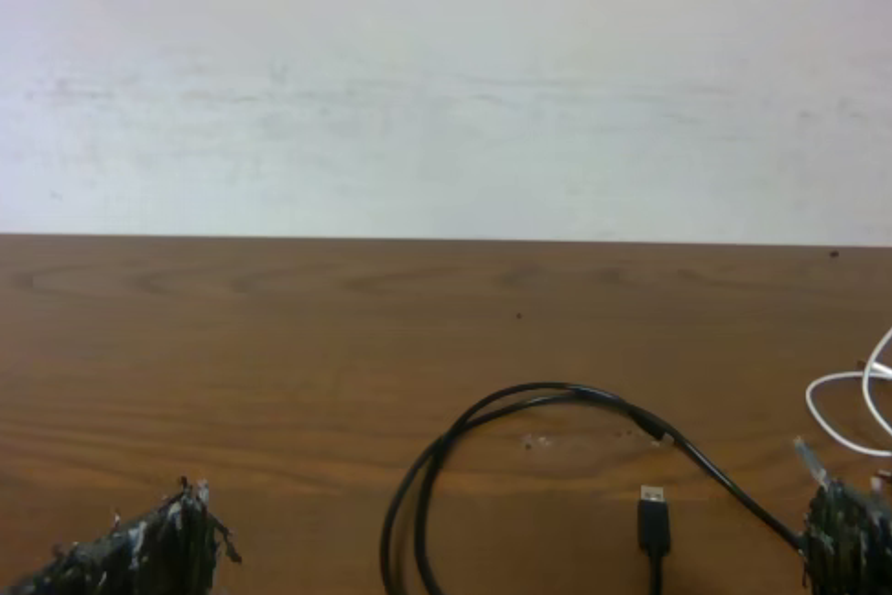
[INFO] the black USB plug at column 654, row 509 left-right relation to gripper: right
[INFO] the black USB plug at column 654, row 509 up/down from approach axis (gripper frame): down: 14.3 cm
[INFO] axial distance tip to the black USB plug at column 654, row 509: 16.9 cm
